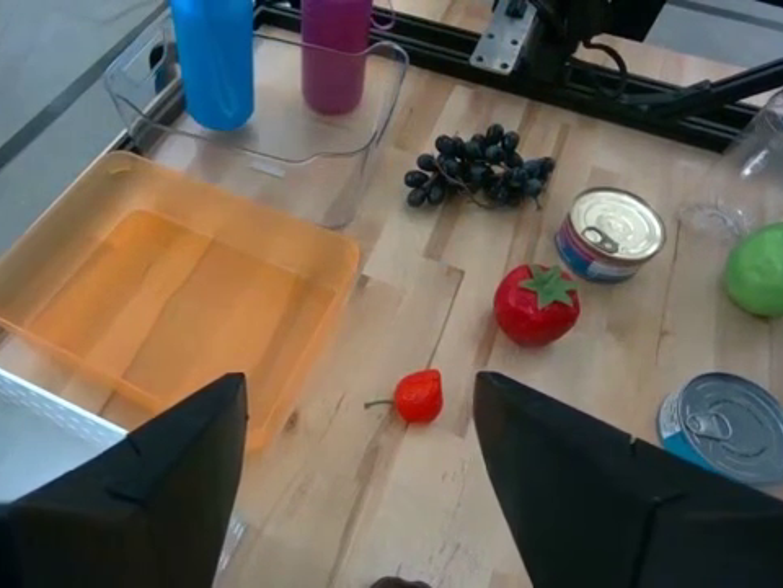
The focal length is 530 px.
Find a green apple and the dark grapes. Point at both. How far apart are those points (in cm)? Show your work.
Green apple: pixel (780, 270), depth ≈ 43.1 cm
Dark grapes: pixel (478, 164), depth ≈ 52.2 cm
Difference in the image plane ≈ 24.8 cm
Depth difference = 52.2 − 43.1 = 9.1 cm
Total distance = √(difference in the image plane² + depth difference²) = √(24.8² + 9.1²) = 26.4 cm
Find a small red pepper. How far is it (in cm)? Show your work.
Pixel: (413, 397)
Edge pixels: (403, 376), (403, 422)
Span in pixels = 422 − 376 = 46 px
Physical span ≈ 3.5 cm
Distance from the camera = focal length × physical span ÷ span in pixels = 530 × 3.5 ÷ 46 = 40.3 cm
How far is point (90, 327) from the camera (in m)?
0.455
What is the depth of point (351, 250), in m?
0.430
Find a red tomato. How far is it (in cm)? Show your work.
Pixel: (535, 306)
Edge pixels: (493, 306), (579, 306)
Span in pixels = 579 − 493 = 86 px
Physical span ≈ 6.5 cm
Distance from the camera = focal length × physical span ÷ span in pixels = 530 × 6.5 ÷ 86 = 40.1 cm
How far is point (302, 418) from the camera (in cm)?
41.7
